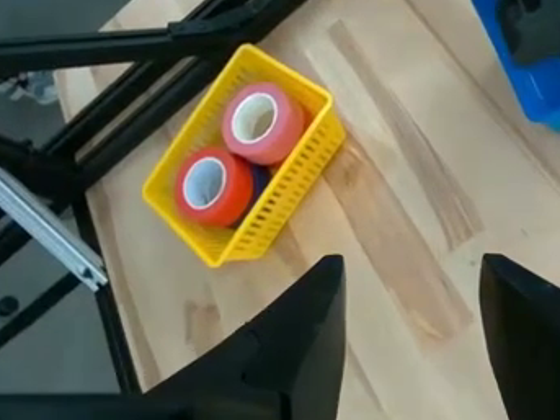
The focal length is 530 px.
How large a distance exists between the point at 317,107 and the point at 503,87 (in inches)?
5.56

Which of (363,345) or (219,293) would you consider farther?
(219,293)

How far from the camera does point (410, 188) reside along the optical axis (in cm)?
38.8

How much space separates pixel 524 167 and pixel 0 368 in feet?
6.67

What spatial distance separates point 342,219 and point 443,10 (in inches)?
7.48

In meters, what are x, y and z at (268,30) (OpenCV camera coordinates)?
(-0.010, -0.172, 0.512)

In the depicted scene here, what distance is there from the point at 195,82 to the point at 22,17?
7.387 ft

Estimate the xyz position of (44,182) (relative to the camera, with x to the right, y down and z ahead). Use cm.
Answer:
(-22.6, -2.8, 56.6)

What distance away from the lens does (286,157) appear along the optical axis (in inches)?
16.51

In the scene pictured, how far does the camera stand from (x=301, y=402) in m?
0.07

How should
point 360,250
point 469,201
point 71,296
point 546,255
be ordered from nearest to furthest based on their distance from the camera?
1. point 546,255
2. point 469,201
3. point 360,250
4. point 71,296

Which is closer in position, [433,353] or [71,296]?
[433,353]

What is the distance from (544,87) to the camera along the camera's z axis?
34.7cm

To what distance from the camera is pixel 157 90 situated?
0.54m

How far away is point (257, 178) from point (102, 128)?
0.781ft

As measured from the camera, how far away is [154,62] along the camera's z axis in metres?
0.56

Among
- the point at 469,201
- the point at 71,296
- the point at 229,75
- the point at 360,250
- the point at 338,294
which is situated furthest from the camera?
the point at 71,296

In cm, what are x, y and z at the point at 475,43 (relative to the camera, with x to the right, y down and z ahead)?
(15.1, -12.9, 38.8)

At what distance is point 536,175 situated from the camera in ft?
1.11

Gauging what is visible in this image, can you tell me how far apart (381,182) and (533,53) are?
0.604 ft

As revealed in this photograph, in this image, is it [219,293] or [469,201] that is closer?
[469,201]

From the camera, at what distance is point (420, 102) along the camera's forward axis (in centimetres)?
40.3

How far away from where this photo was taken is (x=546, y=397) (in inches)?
2.80
